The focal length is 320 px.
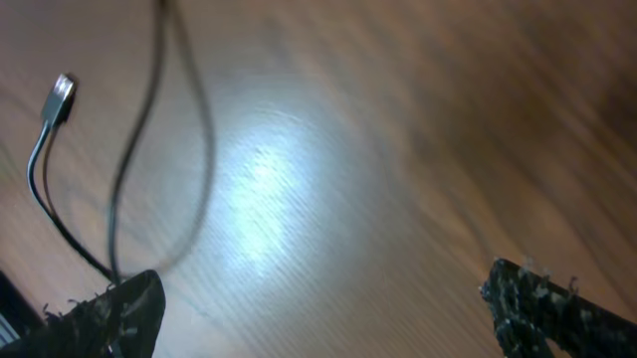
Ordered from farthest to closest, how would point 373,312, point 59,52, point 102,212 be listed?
point 102,212 > point 59,52 > point 373,312

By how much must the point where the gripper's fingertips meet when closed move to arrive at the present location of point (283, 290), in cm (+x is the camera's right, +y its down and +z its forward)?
(-2.2, 4.4, 13.1)

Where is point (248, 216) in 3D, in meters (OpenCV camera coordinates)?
(-0.046, 0.026, 0.219)

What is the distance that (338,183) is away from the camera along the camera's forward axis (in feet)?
0.630

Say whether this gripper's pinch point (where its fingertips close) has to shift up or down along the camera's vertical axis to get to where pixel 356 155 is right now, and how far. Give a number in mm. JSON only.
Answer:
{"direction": "up", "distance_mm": 47}

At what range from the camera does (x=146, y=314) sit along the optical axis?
0.090 meters

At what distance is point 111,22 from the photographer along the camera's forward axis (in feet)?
0.710

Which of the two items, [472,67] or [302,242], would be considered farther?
[302,242]

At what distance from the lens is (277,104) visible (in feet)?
0.632

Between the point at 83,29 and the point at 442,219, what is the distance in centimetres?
27.1

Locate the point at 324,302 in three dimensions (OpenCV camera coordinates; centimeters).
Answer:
(0.6, 8.4, 21.7)

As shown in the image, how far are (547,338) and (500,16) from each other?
13.8 cm

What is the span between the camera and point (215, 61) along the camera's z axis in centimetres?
19.8

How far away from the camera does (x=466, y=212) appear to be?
0.173 m

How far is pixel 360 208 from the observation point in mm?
191

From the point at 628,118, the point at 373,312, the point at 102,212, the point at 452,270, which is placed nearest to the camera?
the point at 628,118

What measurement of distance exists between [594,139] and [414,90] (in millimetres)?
84

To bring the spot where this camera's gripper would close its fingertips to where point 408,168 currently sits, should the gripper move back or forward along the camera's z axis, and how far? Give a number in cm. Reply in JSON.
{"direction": "forward", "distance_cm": 8.2}

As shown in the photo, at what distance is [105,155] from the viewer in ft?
0.818

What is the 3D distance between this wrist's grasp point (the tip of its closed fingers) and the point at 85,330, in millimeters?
56

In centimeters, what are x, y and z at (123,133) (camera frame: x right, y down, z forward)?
(-14.2, -3.3, 23.7)

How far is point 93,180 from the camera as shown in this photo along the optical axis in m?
0.261

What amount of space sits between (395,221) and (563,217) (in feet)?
0.268

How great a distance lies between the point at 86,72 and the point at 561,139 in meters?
0.302

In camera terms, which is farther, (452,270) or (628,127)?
(452,270)

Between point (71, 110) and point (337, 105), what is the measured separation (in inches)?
8.45
